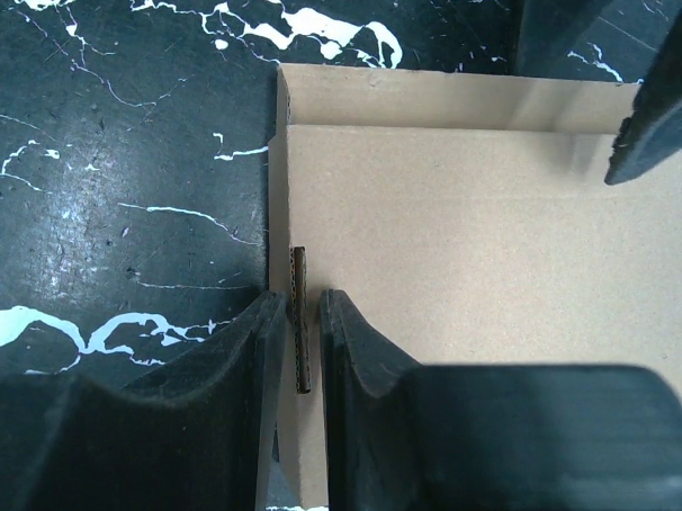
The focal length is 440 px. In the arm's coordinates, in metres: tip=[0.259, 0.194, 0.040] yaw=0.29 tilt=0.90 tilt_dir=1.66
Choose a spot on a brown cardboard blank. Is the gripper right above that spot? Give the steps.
Brown cardboard blank: pixel (483, 245)
Spot straight below the gripper: (298, 300)
Gap right in the image ~ 0.068 m
Gap up in the image ~ 0.018 m
Image right, in the arm's axes = (cos(yaw), sin(yaw)) = (cos(0.29), sin(0.29)) = (0.958, 0.286)
Image up, in the arm's axes = (-sin(yaw), cos(yaw)) = (-0.286, 0.958)
Move = gap right * image right + gap up * image up = 0.068 * (0.958, 0.286) + 0.018 * (-0.286, 0.958) = (0.060, 0.037) m
Target = tip + move = (0.259, 0.194) + (0.060, 0.037) = (0.319, 0.231) m
Distance to move = sqrt(0.060**2 + 0.037**2) = 0.070 m
Lined up (within 0.02 m)? 0.070 >= 0.02, so no
